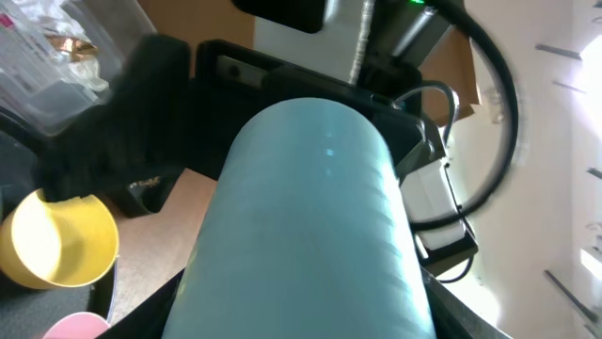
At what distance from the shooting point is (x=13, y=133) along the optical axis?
0.369 m

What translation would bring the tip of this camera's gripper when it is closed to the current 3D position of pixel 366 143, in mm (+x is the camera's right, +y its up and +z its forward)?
(21, 42, 0)

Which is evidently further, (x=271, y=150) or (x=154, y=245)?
(x=154, y=245)

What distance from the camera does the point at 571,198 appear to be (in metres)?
3.078

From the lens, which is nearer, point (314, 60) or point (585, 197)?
point (314, 60)

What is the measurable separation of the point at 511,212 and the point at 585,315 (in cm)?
144.8

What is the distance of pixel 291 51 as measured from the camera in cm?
13.9

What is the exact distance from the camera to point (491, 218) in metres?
3.182

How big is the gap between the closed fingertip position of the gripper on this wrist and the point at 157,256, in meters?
0.506

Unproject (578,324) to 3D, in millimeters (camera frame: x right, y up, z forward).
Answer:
(3111, -1727, 3408)

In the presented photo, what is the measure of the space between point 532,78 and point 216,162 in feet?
11.399

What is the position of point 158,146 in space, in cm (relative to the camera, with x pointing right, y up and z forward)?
(-6.4, 1.1, 13.6)

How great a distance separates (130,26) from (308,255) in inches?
29.87

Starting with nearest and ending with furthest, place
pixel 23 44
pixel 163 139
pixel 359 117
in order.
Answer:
pixel 359 117 → pixel 163 139 → pixel 23 44

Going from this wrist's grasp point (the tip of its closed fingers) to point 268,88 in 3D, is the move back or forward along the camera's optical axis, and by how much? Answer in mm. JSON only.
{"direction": "forward", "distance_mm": 38}

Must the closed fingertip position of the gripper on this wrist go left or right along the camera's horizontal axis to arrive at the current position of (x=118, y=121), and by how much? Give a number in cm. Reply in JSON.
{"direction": "left", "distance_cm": 6.4}

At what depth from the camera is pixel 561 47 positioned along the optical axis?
268.0 centimetres

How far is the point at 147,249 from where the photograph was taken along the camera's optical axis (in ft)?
1.662

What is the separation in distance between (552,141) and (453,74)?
9.198 ft

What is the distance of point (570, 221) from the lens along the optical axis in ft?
10.386

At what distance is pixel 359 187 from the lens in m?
0.079

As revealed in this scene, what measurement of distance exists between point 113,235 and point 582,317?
4701 mm

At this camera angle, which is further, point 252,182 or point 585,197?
point 585,197

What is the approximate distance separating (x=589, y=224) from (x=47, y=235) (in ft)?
13.564

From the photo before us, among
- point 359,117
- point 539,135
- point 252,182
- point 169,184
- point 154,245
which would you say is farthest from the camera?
point 539,135

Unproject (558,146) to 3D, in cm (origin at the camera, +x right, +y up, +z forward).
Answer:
(248.7, 23.4, 292.3)

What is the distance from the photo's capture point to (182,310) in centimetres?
6.1
